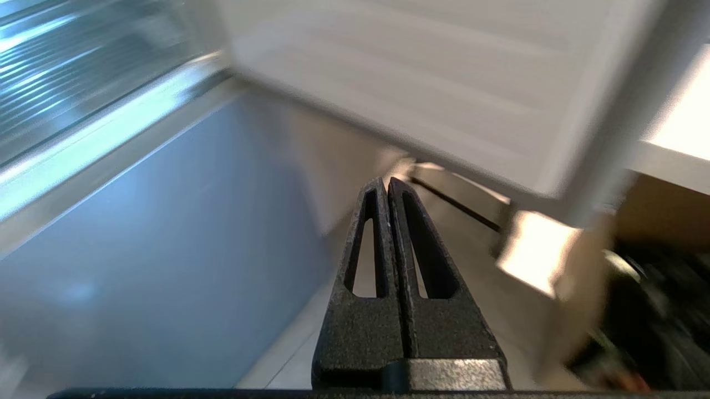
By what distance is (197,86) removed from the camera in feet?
2.040

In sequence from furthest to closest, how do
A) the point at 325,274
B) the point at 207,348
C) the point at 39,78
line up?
the point at 325,274, the point at 207,348, the point at 39,78

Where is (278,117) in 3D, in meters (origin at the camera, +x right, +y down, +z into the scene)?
(-0.171, -0.184, 0.770)

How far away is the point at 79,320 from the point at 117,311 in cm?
6.0

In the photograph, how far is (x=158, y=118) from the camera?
1.992ft

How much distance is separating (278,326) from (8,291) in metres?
0.739

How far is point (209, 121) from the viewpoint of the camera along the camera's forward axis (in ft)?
2.063

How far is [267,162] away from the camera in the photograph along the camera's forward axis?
0.793 meters

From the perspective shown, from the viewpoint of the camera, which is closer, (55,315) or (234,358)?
(55,315)

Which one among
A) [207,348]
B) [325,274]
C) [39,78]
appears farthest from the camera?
[325,274]

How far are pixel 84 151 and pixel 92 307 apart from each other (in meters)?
0.257

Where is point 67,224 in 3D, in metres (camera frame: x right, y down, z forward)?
(-0.416, 0.033, 0.502)

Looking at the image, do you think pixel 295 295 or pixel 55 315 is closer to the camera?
pixel 55 315

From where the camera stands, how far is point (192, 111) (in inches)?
23.78

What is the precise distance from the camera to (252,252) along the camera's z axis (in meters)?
0.864

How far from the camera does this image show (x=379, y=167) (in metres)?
1.452

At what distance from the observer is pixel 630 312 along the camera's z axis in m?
0.968

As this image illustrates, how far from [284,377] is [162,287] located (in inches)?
22.27

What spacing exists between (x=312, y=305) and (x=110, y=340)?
64.8 cm

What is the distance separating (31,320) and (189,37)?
0.502 m

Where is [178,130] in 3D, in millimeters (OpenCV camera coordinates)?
(-299, -119, 591)

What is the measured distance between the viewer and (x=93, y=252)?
54.6cm

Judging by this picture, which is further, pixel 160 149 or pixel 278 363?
pixel 278 363
